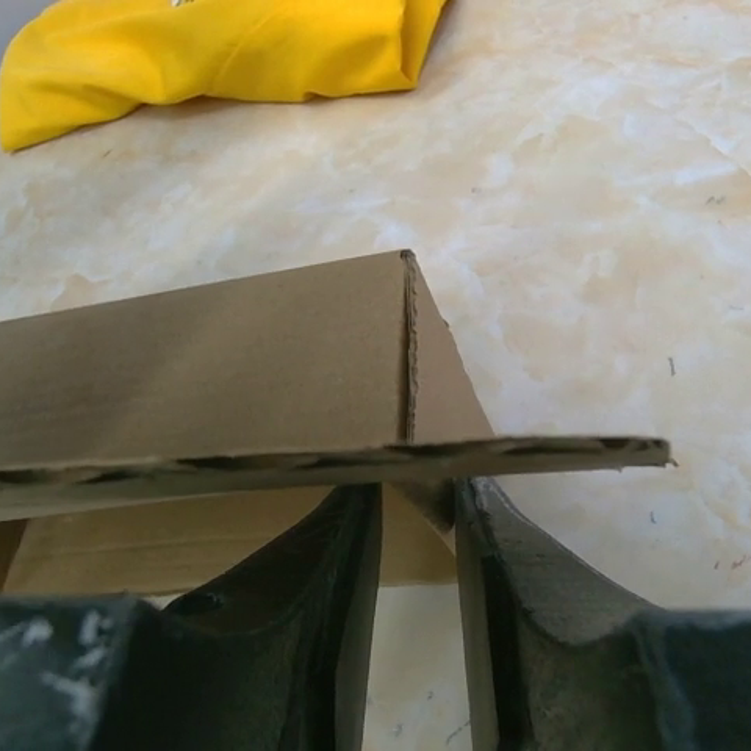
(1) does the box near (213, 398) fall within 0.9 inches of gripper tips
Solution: no
